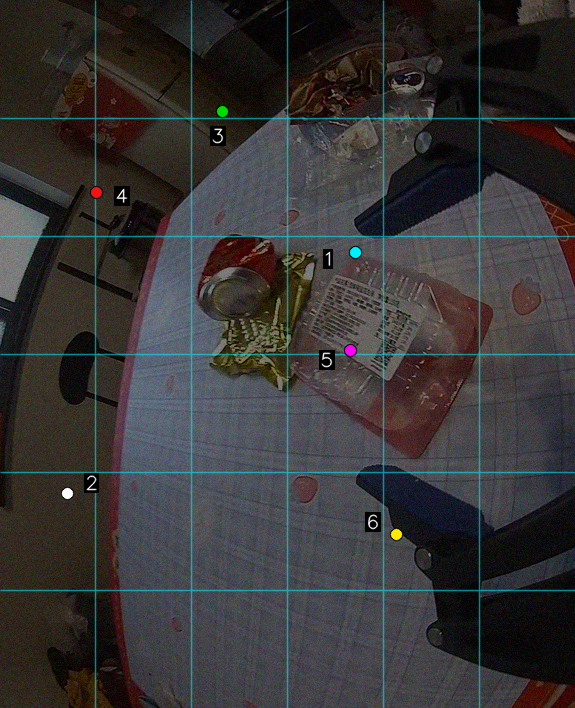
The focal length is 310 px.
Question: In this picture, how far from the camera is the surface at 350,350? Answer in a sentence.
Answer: The camera is 0.213 m from the surface at 350,350.

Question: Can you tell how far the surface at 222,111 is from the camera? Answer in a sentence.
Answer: The depth is 1.434 m.

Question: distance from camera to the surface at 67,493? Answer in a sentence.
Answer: I'd say 0.894 m.

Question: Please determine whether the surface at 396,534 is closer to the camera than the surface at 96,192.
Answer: Yes

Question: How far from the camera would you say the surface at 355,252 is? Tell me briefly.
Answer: Around 0.280 m.

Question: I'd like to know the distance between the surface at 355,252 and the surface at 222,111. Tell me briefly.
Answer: Straight line: 1.850 m.

